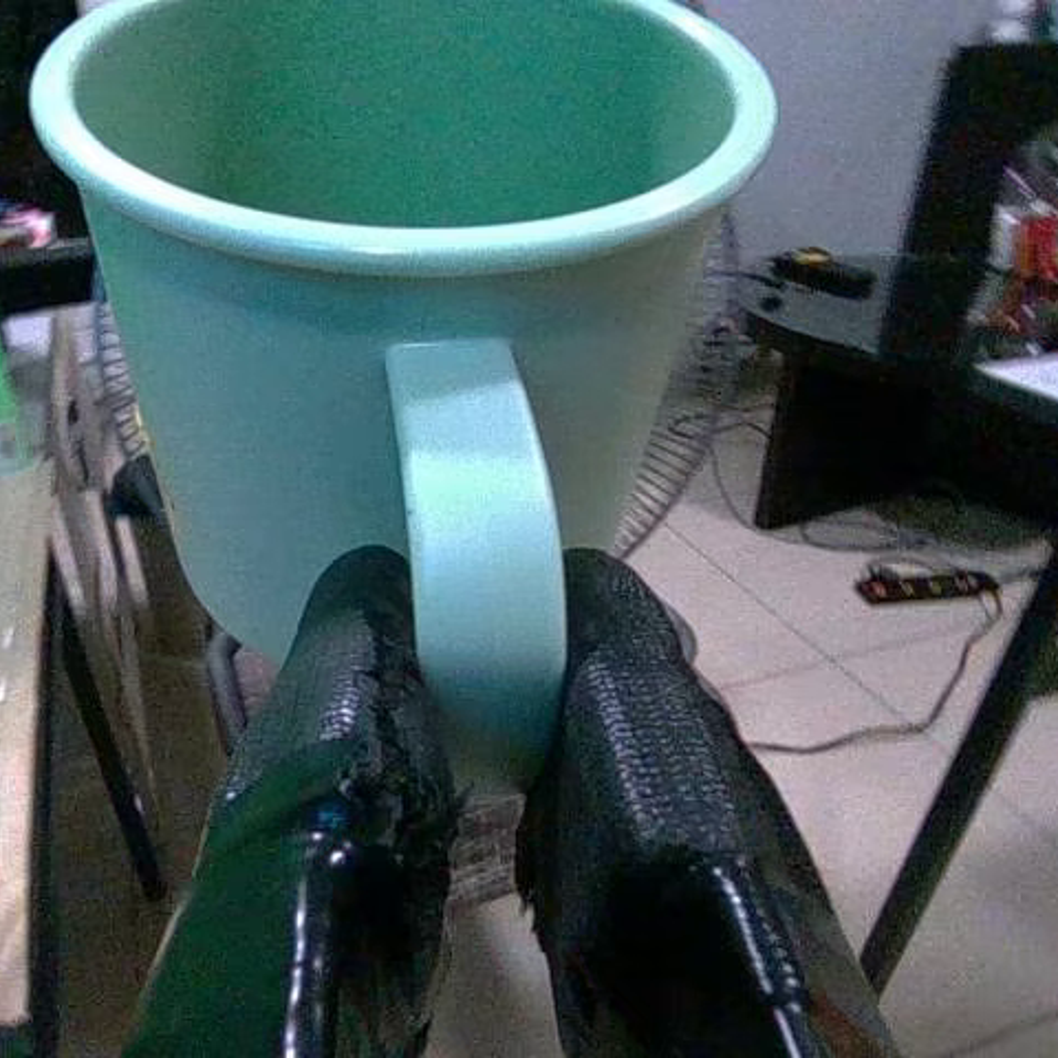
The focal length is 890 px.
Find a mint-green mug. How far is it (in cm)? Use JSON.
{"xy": [404, 285], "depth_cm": 7.9}
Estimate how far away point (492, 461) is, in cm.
7.4
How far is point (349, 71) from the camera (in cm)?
13.5
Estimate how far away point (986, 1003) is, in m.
0.810
